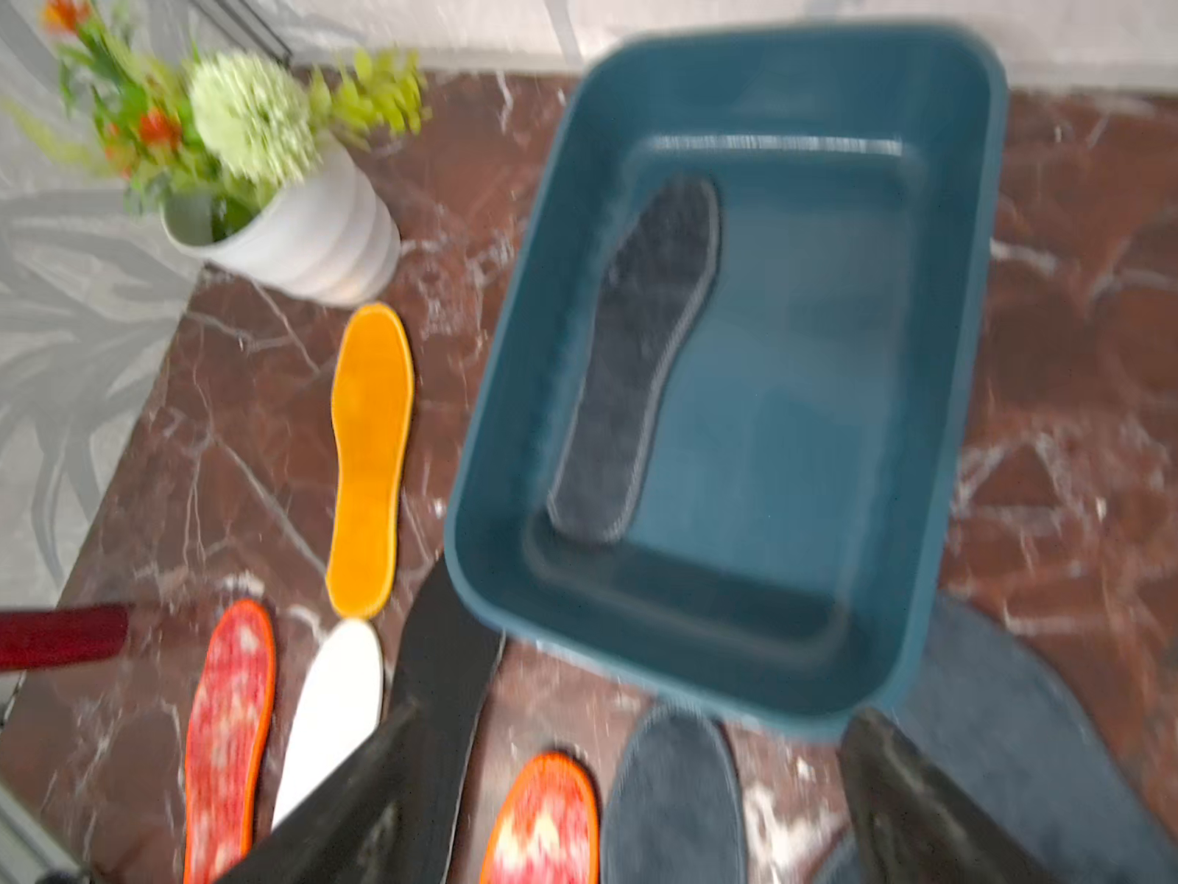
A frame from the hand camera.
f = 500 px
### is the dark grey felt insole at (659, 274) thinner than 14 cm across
Yes

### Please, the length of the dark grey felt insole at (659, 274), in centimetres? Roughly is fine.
25

